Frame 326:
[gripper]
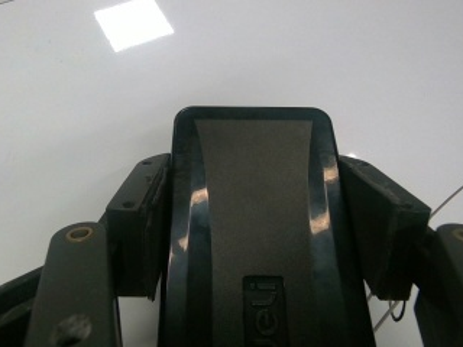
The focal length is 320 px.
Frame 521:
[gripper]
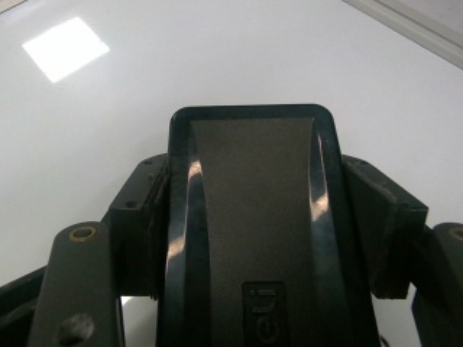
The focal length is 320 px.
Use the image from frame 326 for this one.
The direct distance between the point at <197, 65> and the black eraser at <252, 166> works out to 3in.
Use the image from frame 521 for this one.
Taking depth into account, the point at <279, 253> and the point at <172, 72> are 4in apart.
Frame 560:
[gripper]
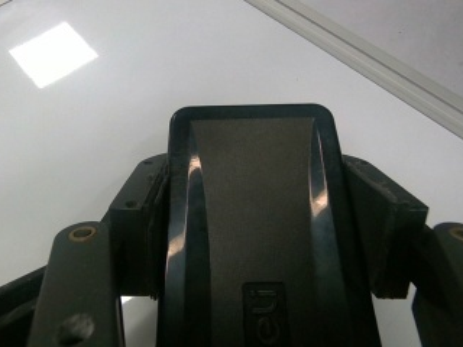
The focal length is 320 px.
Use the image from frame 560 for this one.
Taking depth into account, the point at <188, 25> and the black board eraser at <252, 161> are 5in apart.
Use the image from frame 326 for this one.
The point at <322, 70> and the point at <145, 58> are 3in apart.
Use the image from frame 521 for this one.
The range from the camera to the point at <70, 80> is 6in.
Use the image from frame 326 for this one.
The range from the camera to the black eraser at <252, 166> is 4in.
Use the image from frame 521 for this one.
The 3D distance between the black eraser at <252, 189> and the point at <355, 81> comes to 4in.
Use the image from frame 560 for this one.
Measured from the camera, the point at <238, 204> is 3in away.
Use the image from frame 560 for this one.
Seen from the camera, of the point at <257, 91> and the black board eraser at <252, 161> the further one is the point at <257, 91>.
